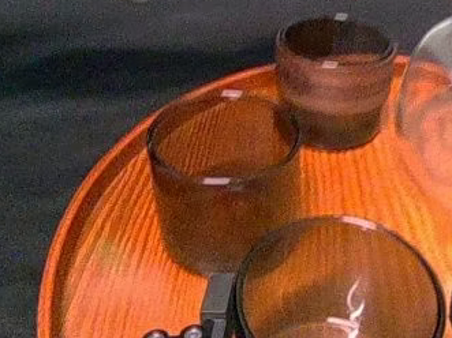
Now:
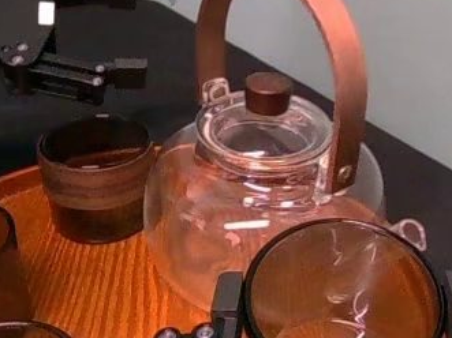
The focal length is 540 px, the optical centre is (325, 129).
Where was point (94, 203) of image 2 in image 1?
[341, 106]
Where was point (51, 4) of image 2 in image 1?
out of view
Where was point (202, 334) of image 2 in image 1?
on the gripper
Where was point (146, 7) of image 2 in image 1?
out of view
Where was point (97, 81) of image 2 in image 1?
out of view
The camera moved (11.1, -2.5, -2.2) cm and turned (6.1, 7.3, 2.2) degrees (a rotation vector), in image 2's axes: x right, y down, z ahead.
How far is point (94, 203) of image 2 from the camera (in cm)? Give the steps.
Match in image 1: (341, 106)
Lens distortion: small
With the camera's turn undone = (341, 106) rotated by (-6.1, -7.3, -2.2) degrees = (272, 164)
Parallax in x = 272 - 94 = 178 px
Pixels from centre = 272 - 325 = -53 px
Depth = (focal length · move right - pixels from centre · move ahead) / parallax = (540 · 11.1 - (-53) · (-2.2)) / 178 = (5994 - 116.6) / 178 = 5877.4 / 178 = 33.0 cm
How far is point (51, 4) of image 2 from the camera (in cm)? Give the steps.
Match in image 1: out of view, so can't triangulate
Depth ≈ 33.2 cm
